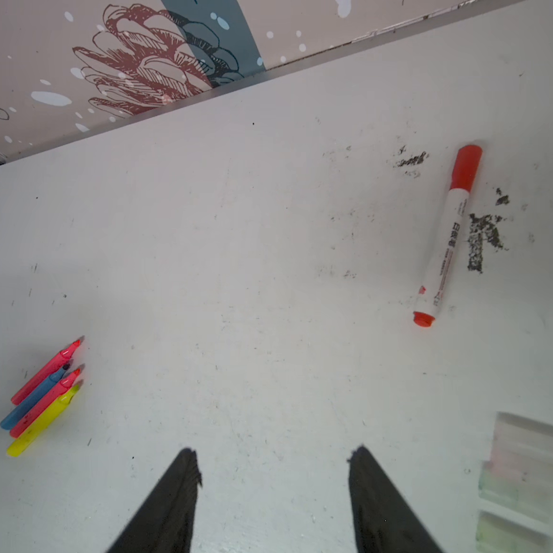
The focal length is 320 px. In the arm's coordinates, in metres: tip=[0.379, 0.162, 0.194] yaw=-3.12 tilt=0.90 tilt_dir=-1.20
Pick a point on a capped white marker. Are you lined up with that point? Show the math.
Capped white marker: pixel (443, 247)
Going straight down, the gripper lands at: (363, 429)
Gap right in the image ≈ 0.077 m
Gap up in the image ≈ 0.124 m
Image right, in the arm's axes = (cos(yaw), sin(yaw)) = (cos(-3.12), sin(-3.12)) = (-1.000, -0.022)
Image up, in the arm's axes = (-sin(yaw), cos(yaw)) = (0.022, -1.000)
Move = gap right × image right + gap up × image up = 0.077 × (-1.000, -0.022) + 0.124 × (0.022, -1.000) = (-0.074, -0.126) m
New position = tip + move = (0.379, 0.162) + (-0.074, -0.126) = (0.305, 0.036) m
Distance to move = √((-0.074)² + (-0.126)²) = 0.146 m
Lined up (within 0.02 m)? 0.146 ≥ 0.02, so no
